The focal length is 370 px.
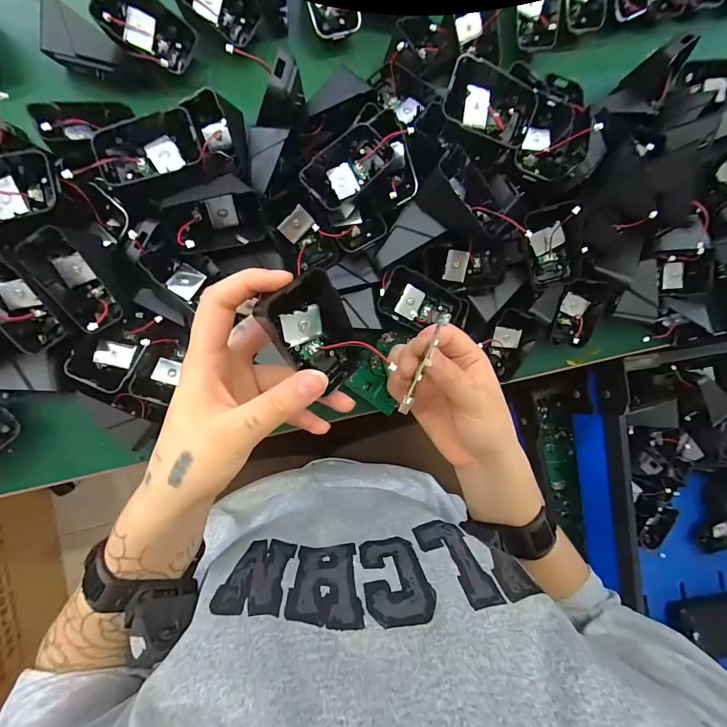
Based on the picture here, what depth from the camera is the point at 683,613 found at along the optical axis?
0.543 m

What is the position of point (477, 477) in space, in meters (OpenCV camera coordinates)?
(0.093, 0.093, 0.304)

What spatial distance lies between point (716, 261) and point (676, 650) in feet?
1.185

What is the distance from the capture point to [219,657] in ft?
0.629

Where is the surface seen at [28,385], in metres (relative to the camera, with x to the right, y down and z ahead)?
(-0.253, 0.016, 0.282)

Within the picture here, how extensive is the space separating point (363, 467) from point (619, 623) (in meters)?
0.264

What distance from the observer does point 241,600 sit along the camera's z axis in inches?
8.80

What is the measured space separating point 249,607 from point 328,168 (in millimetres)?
314

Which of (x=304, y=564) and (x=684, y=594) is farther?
(x=684, y=594)

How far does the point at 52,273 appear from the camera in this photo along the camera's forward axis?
0.869 ft

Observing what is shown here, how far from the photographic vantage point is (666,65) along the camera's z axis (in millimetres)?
334

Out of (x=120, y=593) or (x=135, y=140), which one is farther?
(x=135, y=140)

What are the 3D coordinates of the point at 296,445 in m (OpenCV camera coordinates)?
(-0.096, 0.117, 0.532)

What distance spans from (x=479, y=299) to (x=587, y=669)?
0.884 feet

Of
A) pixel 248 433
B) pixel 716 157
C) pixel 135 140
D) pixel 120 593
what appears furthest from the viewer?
pixel 716 157

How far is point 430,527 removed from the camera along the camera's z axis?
28.1 centimetres

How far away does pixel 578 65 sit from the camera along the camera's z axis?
39.9 centimetres

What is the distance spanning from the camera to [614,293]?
37.0 cm

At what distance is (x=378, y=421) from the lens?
0.516 m

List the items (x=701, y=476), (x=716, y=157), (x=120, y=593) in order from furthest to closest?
(x=701, y=476)
(x=716, y=157)
(x=120, y=593)

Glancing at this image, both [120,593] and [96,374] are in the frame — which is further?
[96,374]

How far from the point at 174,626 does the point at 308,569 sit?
0.272ft

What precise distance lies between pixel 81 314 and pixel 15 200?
0.090 meters
